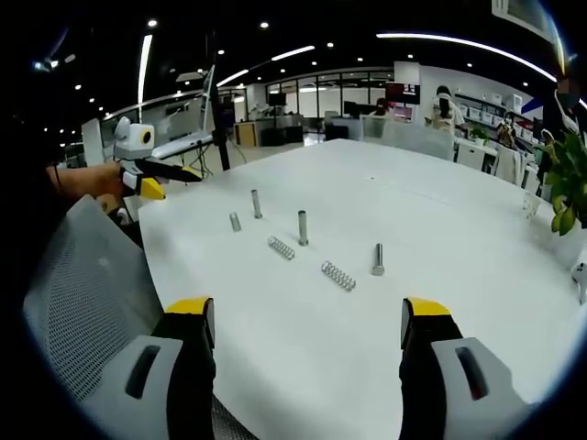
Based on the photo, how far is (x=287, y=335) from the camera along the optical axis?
17.7cm

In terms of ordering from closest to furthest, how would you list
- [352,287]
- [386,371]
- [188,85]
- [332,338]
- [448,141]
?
[386,371]
[332,338]
[352,287]
[448,141]
[188,85]

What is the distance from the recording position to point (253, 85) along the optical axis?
5108mm

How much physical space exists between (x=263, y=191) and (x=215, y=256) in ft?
0.851

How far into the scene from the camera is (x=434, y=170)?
652mm

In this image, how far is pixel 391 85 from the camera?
8.282ft

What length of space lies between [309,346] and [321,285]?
0.283 ft

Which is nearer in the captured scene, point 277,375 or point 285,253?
point 277,375

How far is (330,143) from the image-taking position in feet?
3.613

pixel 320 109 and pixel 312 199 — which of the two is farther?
pixel 320 109

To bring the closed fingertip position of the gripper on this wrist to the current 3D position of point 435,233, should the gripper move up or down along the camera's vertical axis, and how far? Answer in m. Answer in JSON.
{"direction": "up", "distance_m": 0.028}

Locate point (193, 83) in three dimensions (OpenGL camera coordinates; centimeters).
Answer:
(-337.8, 414.9, -436.7)

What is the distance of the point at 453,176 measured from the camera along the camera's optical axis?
23.58 inches

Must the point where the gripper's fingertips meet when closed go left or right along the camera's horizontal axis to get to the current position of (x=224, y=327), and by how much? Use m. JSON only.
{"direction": "left", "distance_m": 0.092}

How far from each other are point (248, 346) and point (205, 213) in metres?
0.342

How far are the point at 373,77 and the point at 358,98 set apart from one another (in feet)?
2.790

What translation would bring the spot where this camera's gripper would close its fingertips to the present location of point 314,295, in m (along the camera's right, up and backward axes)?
(0.011, -0.036, -0.098)

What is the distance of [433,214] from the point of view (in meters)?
0.364

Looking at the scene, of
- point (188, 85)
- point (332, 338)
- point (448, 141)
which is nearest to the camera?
point (332, 338)

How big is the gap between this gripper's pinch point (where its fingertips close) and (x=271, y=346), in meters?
0.090

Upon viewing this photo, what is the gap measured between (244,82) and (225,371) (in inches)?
269.49

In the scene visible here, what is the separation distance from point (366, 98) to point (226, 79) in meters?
4.379

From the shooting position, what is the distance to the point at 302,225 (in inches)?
11.36

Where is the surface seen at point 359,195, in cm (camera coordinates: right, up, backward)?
(14.3, 4.9, -46.0)

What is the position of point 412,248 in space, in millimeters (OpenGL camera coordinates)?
(182, -54, -279)

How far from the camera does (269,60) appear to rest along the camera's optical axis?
4159mm

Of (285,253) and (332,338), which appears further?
(285,253)
